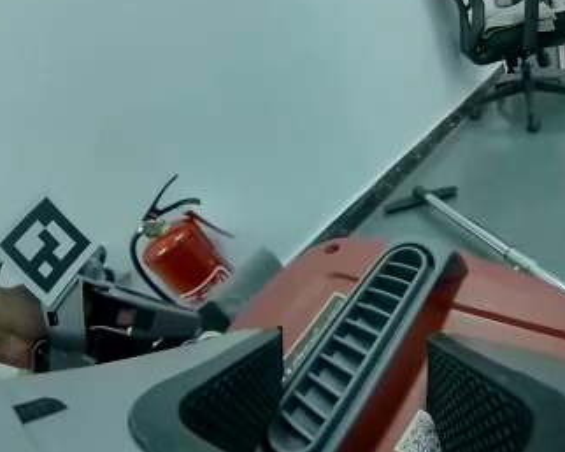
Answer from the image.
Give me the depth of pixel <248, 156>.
67.6 cm
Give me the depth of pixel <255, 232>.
73.8 cm
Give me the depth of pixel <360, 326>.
9.9 cm
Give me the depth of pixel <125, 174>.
54.7 cm
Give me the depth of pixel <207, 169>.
63.5 cm
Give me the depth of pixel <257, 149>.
68.3 cm
